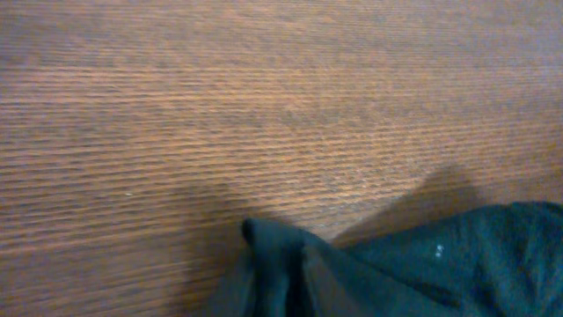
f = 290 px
Tell me the distance between the camera and the spot at (474, 230). (Unit: centimeters)
11.0 centimetres
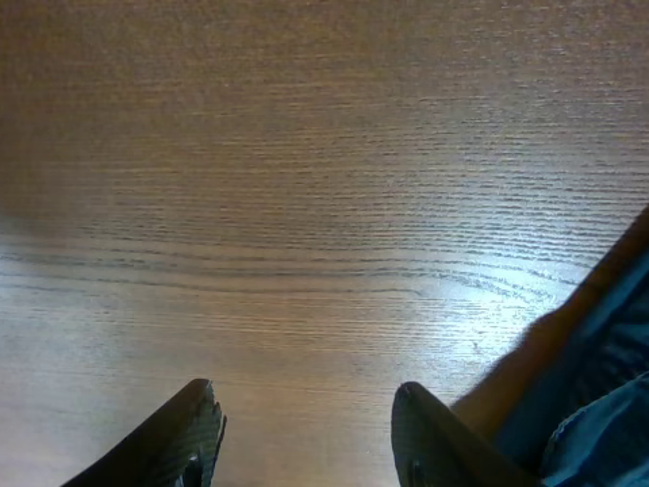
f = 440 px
Tell me the distance between the camera and the spot at (383, 414). (Unit: centimeters)
27.3 centimetres
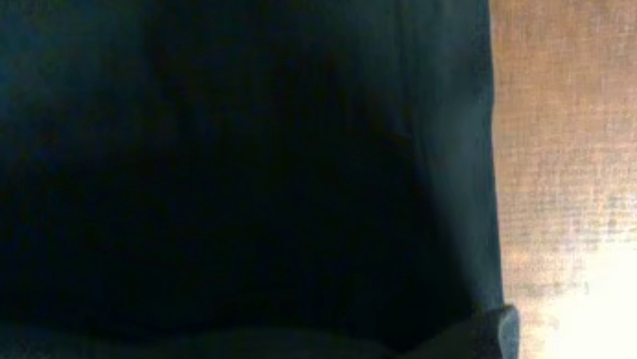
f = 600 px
Tell me the distance between the camera and the spot at (415, 78). (Unit: centimeters)
15.8 centimetres
